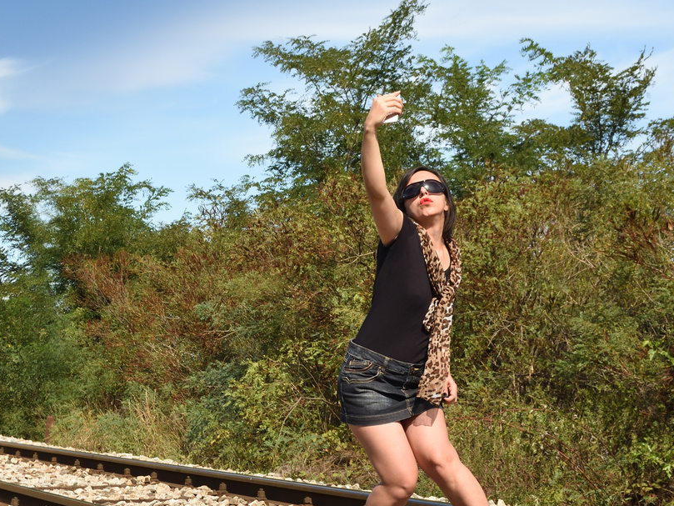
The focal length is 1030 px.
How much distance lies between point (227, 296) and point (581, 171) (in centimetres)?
1331

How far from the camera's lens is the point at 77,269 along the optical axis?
27096 millimetres

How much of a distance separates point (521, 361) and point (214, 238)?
10.2 meters

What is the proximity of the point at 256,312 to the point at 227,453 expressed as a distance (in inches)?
96.2

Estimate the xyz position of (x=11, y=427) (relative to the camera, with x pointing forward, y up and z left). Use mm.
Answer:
(18127, -3152, 5890)

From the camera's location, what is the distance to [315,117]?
2543cm

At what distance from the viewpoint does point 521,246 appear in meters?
11.7

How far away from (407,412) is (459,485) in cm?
42

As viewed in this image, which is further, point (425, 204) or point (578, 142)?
point (578, 142)

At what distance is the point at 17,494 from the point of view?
8.10 m

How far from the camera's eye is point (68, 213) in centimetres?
2935

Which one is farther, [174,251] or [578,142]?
[578,142]

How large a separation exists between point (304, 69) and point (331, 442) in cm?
1642

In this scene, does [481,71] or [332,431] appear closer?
[332,431]

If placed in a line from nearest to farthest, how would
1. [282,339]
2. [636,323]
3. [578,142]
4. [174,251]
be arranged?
[636,323] → [282,339] → [174,251] → [578,142]

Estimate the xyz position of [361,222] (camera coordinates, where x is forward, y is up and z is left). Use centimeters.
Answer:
(1260, 37, -28)

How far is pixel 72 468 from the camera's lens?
10.9 m

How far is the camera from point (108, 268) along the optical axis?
2614 centimetres

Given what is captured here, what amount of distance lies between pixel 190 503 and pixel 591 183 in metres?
14.2

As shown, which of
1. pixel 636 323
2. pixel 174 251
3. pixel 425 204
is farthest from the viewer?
pixel 174 251

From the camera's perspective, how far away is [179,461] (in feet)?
41.8

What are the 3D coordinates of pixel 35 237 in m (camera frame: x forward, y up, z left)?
(29.48, 0.45, 8.83)

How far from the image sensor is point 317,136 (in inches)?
992
